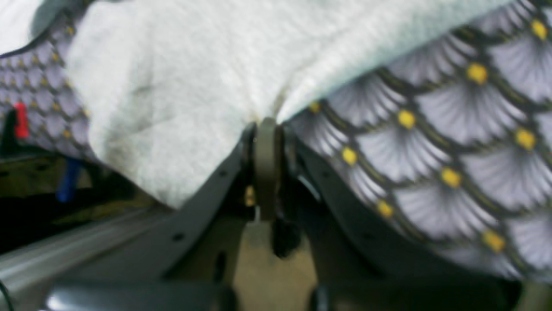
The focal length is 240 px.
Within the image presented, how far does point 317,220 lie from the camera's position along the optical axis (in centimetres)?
7.9

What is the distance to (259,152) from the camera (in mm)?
95

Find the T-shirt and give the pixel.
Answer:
(180, 86)

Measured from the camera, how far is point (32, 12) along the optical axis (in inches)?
7.49

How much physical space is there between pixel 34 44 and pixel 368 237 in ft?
0.967

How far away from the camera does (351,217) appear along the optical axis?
6.4 cm

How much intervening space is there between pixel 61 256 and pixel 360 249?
0.933ft

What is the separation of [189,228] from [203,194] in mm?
15

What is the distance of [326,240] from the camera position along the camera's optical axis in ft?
0.237

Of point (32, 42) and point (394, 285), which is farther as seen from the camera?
point (32, 42)

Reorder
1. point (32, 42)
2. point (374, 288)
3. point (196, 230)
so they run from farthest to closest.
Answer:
point (32, 42) > point (196, 230) > point (374, 288)

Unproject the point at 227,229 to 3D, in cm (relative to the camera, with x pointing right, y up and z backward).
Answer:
(-1.6, -2.3, -7.5)

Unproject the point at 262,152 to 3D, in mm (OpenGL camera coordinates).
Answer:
(-6, 1, -95)

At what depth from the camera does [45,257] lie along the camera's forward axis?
0.214 meters

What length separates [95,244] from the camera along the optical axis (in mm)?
242

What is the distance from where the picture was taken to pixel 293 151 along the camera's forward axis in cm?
9.3

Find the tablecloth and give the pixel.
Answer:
(431,150)

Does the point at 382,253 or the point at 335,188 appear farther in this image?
the point at 335,188

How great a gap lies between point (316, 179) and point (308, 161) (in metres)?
0.011
